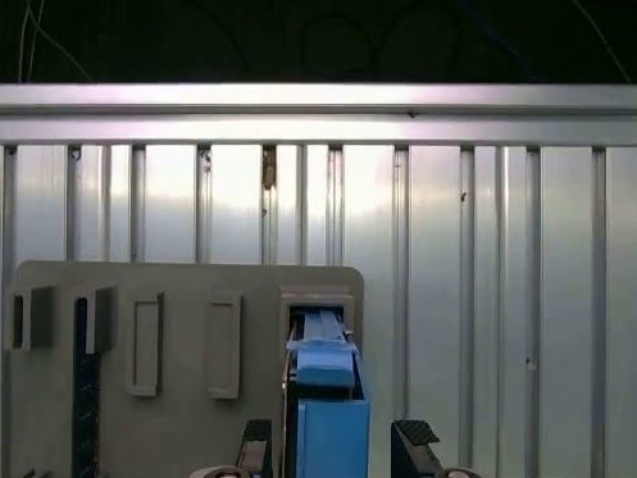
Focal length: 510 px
Measure how much further back the point at (100,18) is relative to the point at (449,114). Measure in inches. Roughly is fine. Answer in a sentence. Subtracting the depth of the point at (449,114) from that of the point at (100,18) gives 32 inches.
Quick one: depth of the point at (5,137) in inches? Roughly is fine. Answer in a sentence. In this image, the depth of the point at (5,137) is roughly 12 inches.
Determine whether the point at (424,163) or the point at (342,26) is closer to the camera. Answer in a sentence. The nearer to the camera, of the point at (424,163) and the point at (342,26), is the point at (424,163).
How far away does the point at (281,282) sit from the point where this was shot in inches? Roughly is fine. Answer in a sentence. Along the camera's viewing axis, the point at (281,282) is 12 inches out.
distance camera the point at (290,214)
Measure in inches. Roughly is fine. Answer in a sentence. By my estimate, the point at (290,214) is 12 inches from the camera.
Estimate how far the point at (290,214) lies from the point at (100,18) in the physical scene. Measure in inches. Roughly is fine. Reply in plain English. Straight-line distance, the point at (100,18) to the point at (290,214): 42 inches.
